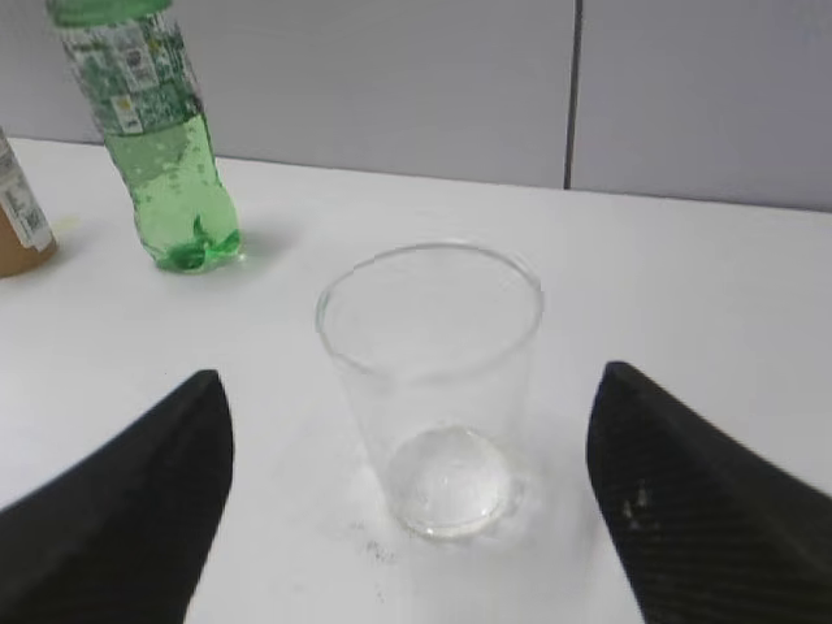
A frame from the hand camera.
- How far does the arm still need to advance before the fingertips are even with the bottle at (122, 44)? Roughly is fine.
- Approximately 25 cm
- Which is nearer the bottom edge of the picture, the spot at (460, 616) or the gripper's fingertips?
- The spot at (460, 616)
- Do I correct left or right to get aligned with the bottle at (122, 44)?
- Left
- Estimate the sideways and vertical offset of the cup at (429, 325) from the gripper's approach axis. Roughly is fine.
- 1 cm right / 5 cm down
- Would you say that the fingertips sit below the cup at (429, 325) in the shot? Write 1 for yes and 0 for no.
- 1
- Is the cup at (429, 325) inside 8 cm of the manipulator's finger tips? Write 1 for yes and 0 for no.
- 0
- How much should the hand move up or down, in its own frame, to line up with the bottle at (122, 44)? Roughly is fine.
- 5 cm up
